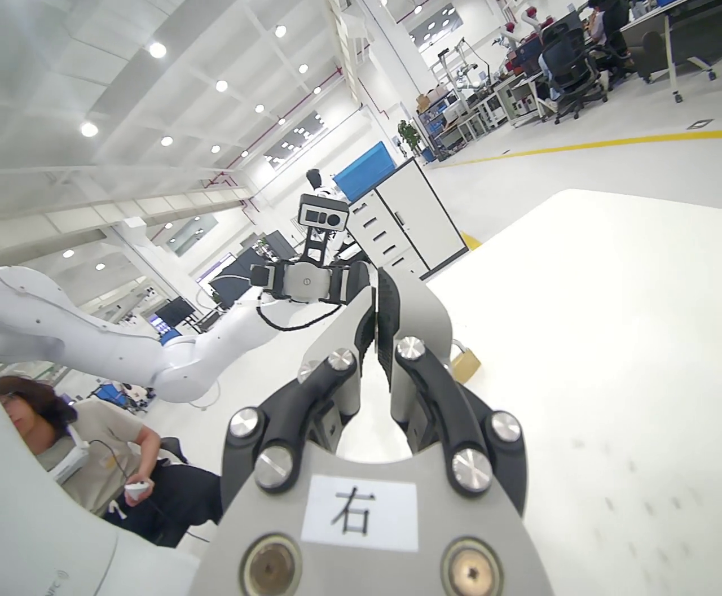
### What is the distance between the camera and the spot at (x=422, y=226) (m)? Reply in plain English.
Depth: 2.52 metres.

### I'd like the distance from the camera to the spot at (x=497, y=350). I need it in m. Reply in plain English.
Depth: 0.36 metres.

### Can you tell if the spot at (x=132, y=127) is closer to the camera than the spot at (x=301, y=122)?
Yes.

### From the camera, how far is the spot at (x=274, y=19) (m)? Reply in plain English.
It's about 3.83 metres away.

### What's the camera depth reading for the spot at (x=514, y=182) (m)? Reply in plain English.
3.01 metres from the camera.

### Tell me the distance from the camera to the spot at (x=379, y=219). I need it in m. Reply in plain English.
The depth is 2.48 metres.

